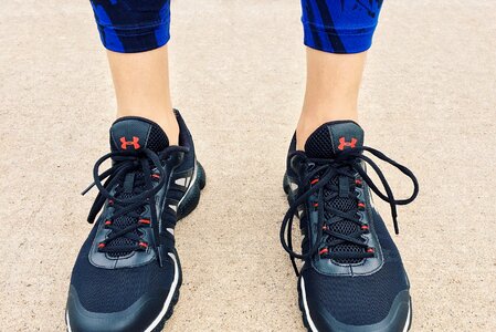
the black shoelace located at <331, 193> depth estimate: 71.4 cm
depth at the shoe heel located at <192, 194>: 79.3 cm
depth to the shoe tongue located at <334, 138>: 69.9 cm
